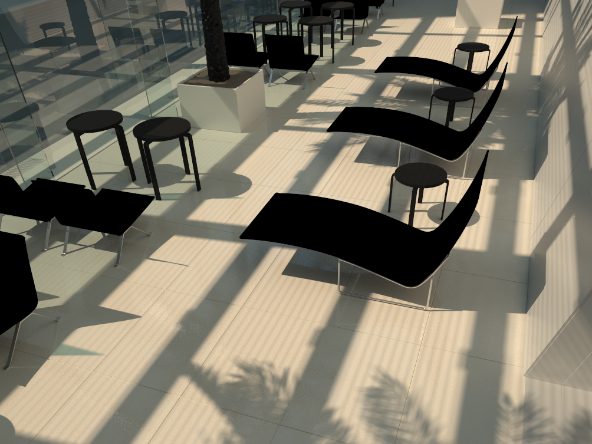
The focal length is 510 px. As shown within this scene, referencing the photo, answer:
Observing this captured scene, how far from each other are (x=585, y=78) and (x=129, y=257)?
5423 millimetres

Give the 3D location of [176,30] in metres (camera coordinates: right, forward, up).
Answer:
(-2.02, 9.38, 3.15)

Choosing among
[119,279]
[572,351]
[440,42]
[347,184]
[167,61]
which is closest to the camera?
[572,351]

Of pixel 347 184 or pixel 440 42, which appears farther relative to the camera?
pixel 440 42

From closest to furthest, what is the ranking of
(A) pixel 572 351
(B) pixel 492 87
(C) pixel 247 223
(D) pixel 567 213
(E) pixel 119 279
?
(A) pixel 572 351 < (D) pixel 567 213 < (E) pixel 119 279 < (C) pixel 247 223 < (B) pixel 492 87

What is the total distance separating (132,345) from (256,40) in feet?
28.8

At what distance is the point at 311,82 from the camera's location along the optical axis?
33.7ft

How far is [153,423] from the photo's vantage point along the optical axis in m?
3.57

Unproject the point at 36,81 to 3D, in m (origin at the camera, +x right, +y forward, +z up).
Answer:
(-3.16, 6.68, 1.67)

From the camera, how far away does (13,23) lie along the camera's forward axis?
6.33 meters

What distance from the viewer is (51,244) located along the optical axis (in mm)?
5731

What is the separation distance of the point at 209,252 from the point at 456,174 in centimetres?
338

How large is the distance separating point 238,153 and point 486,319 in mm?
4439

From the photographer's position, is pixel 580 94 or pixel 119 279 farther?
pixel 580 94

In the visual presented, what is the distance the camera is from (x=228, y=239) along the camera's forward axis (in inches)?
224

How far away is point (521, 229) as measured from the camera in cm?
564

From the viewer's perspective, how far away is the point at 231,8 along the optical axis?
10627 millimetres

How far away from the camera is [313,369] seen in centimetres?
398

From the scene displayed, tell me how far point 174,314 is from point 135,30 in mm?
5314

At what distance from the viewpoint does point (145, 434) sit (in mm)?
3489

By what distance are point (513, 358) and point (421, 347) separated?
0.73 m

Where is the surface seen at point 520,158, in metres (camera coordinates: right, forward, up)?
(2.99, 7.13, 0.82)

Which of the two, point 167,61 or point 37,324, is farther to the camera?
point 167,61
